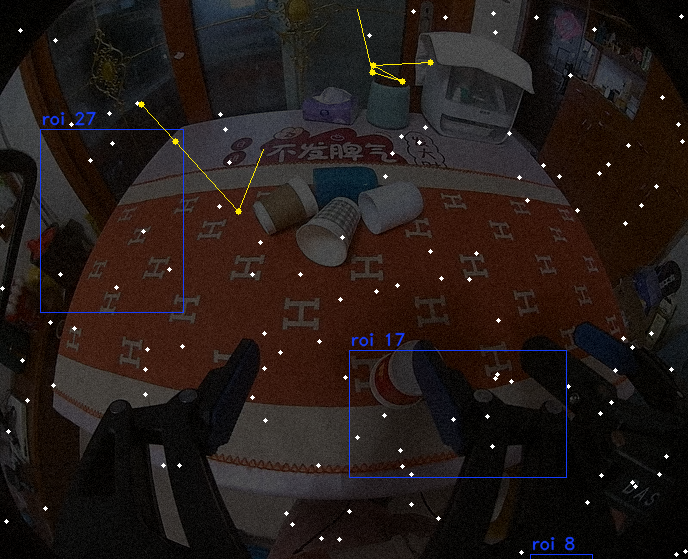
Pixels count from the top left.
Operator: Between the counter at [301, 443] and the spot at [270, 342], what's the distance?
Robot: They're about 0.134 metres apart.
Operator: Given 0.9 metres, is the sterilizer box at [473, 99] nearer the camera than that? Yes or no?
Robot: Yes
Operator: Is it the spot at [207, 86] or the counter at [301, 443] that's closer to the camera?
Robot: The counter at [301, 443] is in front.
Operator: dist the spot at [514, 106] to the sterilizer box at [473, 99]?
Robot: About 0.137 metres, straight-line.
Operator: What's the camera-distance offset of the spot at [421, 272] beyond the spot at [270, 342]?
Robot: The spot at [421, 272] sits 0.060 metres further back.
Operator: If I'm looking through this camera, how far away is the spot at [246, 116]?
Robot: About 0.693 metres from the camera.
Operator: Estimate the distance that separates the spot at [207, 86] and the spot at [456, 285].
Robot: About 0.887 metres apart.
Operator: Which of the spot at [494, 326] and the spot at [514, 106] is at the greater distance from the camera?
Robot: The more distant is the spot at [514, 106].
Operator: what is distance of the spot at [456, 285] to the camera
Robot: It's about 0.369 metres away.
